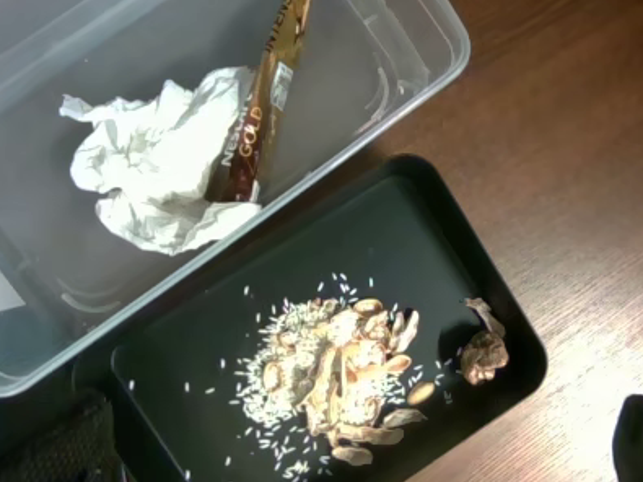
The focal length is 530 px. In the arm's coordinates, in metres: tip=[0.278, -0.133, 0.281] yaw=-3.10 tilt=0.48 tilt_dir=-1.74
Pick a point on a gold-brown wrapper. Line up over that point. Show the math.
Gold-brown wrapper: at (240, 173)
Spot straight below the gripper: (318, 292)
Error right in the picture ≈ -0.051 m
Error up in the picture ≈ 0.078 m
Picture right, in the arm's axes = (cos(yaw), sin(yaw)) = (cos(-3.10), sin(-3.10)) = (-0.999, -0.042)
Picture up, in the arm's axes = (-sin(yaw), cos(yaw)) = (0.042, -0.999)
Move = error right × picture right + error up × picture up = -0.051 × (-0.999, -0.042) + 0.078 × (0.042, -0.999) = (0.054, -0.076) m
Goal = tip + move = (0.278, -0.133) + (0.054, -0.076) = (0.332, -0.209) m
Distance to move = √(0.054² + (-0.076)²) = 0.093 m
Already lined up (within 0.02 m)? 0.093 ≥ 0.02, so no
